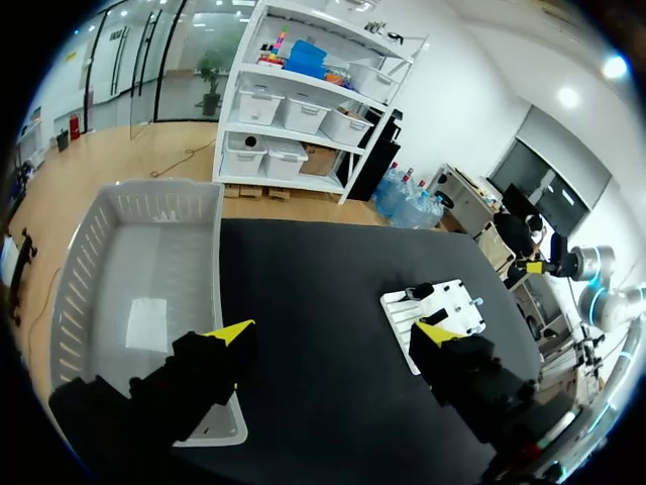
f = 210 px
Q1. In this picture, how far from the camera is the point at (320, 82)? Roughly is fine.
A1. Relative to the camera, the point at (320, 82) sits at a depth of 106 cm.

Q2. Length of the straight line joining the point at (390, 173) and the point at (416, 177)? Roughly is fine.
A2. distance from the point at (390, 173) to the point at (416, 177) is roughly 73 cm

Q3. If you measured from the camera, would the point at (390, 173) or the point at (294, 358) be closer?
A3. Of the two, the point at (390, 173) and the point at (294, 358), the one nearest the camera is the point at (294, 358).

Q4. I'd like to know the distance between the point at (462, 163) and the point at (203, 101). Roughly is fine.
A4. The 3D distance between the point at (462, 163) and the point at (203, 101) comes to 374 cm.

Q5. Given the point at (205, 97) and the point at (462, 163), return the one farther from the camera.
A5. Looking at the point at (205, 97) and the point at (462, 163), the one further back is the point at (462, 163).

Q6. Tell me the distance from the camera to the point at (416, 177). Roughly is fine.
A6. The distance from the camera to the point at (416, 177) is 250 cm.

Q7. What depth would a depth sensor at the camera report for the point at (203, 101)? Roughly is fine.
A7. The point at (203, 101) is at a depth of 196 cm.

